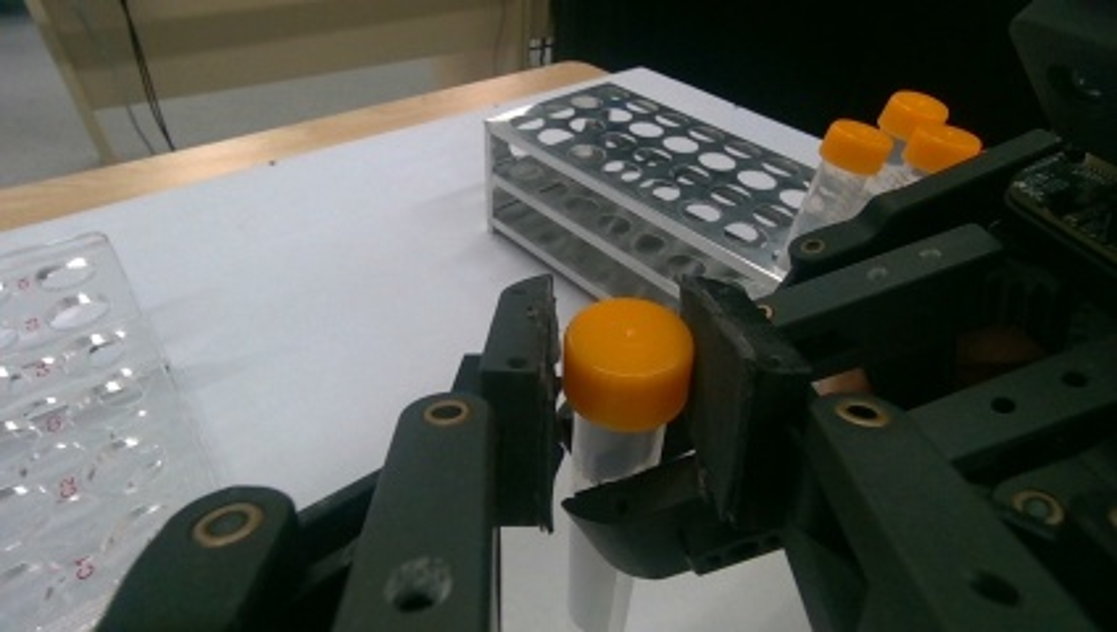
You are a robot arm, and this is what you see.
> Do you know how wide the orange cap @ (x=625, y=341) is, in inches? Leave out the unit.
0.8
> Checking: how far is the orange cap @ (x=625, y=341) from my camera right now, in inches? Leave out the unit.
3.6
